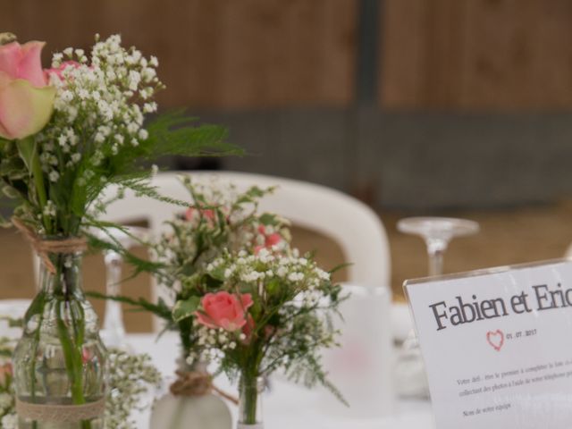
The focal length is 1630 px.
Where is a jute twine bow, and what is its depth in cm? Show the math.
Location: (50, 244)
Edge pixels: (12, 222), (86, 249)
Size in the image = √((86 - 12)² + (249 - 222)²) = 79 px
Real size ≈ 6.0 cm
Depth = focal length × real size / size in the image = 1630 × 6.0 / 79 = 123.8 cm
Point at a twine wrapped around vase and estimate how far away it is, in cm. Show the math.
Location: (60, 411)
Edge pixels: (16, 411), (103, 411)
Size in the image = 103 - 16 = 87 px
Real size ≈ 6.6 cm
Depth = focal length × real size / size in the image = 1630 × 6.6 / 87 = 123.7 cm
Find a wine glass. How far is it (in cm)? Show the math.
Location: (435, 255)
Edge pixels: (407, 396), (441, 217)
Size in the image = √((441 - 407)² + (396 - 217)²) = 182 px
Real size ≈ 18.4 cm
Depth = focal length × real size / size in the image = 1630 × 18.4 / 182 = 164.8 cm
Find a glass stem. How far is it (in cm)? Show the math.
Location: (113, 291)
Edge pixels: (112, 250), (114, 333)
Size in the image = √((114 - 112)² + (333 - 250)²) = 83 px
Real size ≈ 8.3 cm
Depth = focal length × real size / size in the image = 1630 × 8.3 / 83 = 163.0 cm
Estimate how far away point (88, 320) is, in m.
1.260
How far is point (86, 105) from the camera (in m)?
1.215
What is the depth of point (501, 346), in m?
1.255
